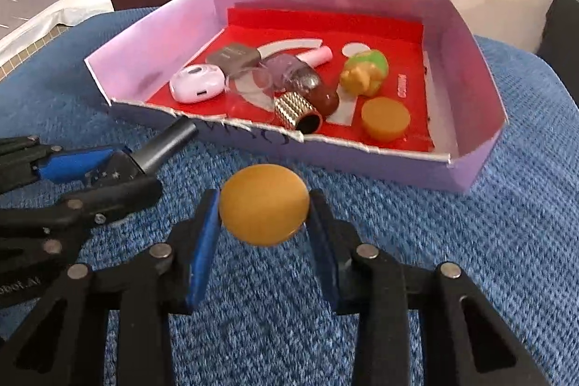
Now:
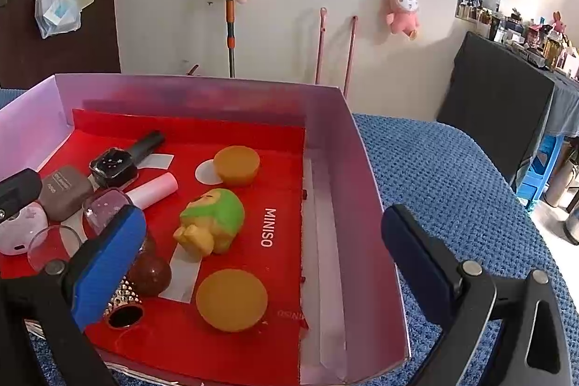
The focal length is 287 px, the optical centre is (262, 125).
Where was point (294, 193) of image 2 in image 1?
[418, 68]
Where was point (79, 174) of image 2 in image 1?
[247, 47]
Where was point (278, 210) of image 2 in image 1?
[408, 76]
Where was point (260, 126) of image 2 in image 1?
[390, 21]
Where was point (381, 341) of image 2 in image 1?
[489, 126]
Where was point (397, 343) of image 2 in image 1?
[499, 117]
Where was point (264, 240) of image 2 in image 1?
[400, 93]
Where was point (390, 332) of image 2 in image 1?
[494, 115]
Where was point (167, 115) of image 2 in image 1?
[316, 10]
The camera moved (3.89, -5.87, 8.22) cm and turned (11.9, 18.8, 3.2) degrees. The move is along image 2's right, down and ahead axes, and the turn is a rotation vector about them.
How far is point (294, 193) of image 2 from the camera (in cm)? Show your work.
Same point in image 1: (418, 68)
Lens distortion: too large to triangulate
Estimated depth ≈ 21.9 cm
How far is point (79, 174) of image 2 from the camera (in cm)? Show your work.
Same point in image 1: (247, 47)
Lens distortion: too large to triangulate
Estimated depth ≈ 20.2 cm
